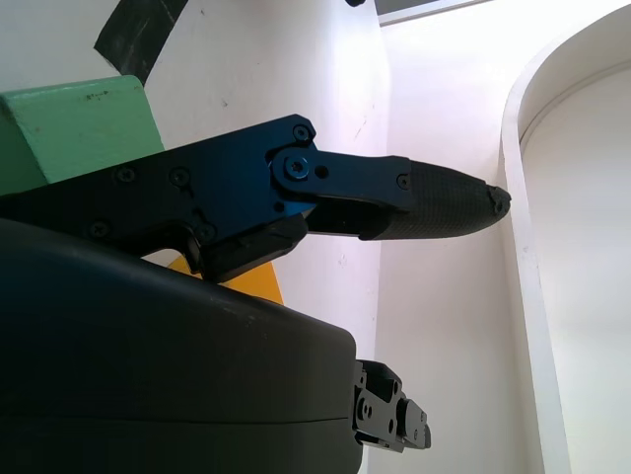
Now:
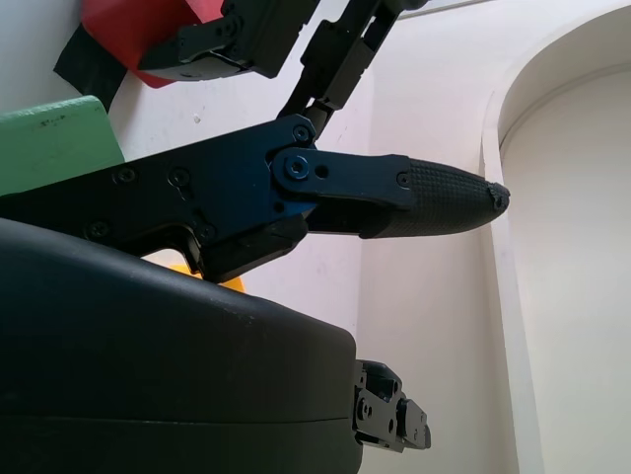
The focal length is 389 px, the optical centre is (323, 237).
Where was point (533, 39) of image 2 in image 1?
[553, 33]
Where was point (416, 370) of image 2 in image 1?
[436, 367]
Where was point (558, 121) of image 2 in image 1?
[580, 116]
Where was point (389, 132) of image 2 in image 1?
[407, 129]
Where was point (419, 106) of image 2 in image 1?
[436, 102]
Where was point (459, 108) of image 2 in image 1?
[478, 104]
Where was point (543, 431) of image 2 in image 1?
[568, 429]
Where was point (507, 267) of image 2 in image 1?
[528, 262]
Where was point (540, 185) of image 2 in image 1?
[562, 180]
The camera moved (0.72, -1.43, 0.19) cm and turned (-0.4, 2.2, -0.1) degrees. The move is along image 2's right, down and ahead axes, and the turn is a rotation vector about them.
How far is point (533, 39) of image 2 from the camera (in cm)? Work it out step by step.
Match in image 1: (553, 33)
Lens distortion: small
With the camera's turn undone = (553, 33) rotated by (0.4, -2.2, 0.1) degrees = (534, 34)
Shift in y = 34 - 39 = -5 px, too small to triangulate
Estimated depth: about 114.7 cm
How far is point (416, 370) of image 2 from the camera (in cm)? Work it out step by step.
Match in image 1: (436, 367)
Lens distortion: small
With the camera's turn undone = (436, 367) rotated by (0.4, -2.2, 0.1) degrees = (420, 363)
Shift in y = 363 - 370 = -7 px, too small to triangulate
Estimated depth: about 76.2 cm
